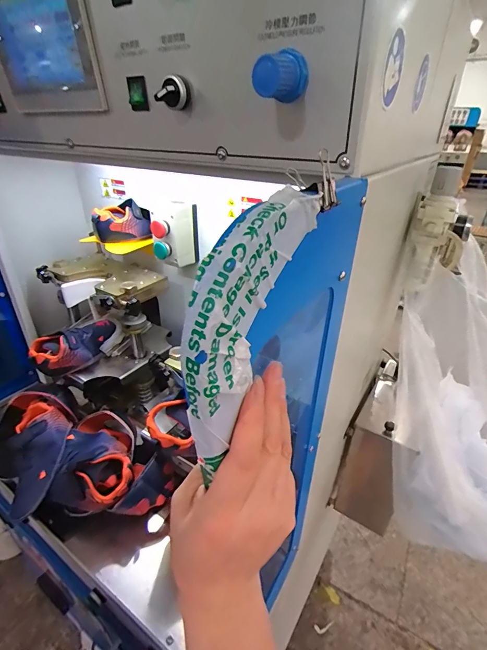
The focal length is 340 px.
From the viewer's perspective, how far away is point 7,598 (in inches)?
48.58

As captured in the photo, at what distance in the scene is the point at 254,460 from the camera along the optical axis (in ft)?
0.685

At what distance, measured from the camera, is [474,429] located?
2.399ft

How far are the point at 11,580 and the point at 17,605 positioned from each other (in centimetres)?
9.8

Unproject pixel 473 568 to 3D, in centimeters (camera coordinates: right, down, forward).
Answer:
(86.7, 91.6, 127.8)

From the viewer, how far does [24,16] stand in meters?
0.387

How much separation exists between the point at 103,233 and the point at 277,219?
68.0 centimetres

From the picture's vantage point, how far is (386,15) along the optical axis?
241 mm

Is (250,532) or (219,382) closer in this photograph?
(219,382)

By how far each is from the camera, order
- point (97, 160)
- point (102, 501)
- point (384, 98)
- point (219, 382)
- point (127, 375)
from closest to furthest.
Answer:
1. point (219, 382)
2. point (384, 98)
3. point (97, 160)
4. point (102, 501)
5. point (127, 375)

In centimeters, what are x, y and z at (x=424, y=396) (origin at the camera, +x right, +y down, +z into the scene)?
(33.2, 13.2, 62.2)

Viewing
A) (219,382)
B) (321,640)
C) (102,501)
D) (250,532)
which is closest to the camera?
(219,382)

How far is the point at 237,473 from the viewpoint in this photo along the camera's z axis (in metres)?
0.204

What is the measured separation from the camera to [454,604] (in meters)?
1.201

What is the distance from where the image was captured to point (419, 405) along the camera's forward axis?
63.0 centimetres

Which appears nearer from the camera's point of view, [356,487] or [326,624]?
[356,487]

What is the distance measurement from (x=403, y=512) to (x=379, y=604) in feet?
2.619

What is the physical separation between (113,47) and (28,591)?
1677mm

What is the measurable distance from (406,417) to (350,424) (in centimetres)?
11.3

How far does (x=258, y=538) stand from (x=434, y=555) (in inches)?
61.18

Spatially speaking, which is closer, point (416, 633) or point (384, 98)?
point (384, 98)

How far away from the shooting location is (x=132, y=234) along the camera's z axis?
75.7cm

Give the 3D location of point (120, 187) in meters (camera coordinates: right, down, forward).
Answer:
(-0.290, -0.325, 0.798)
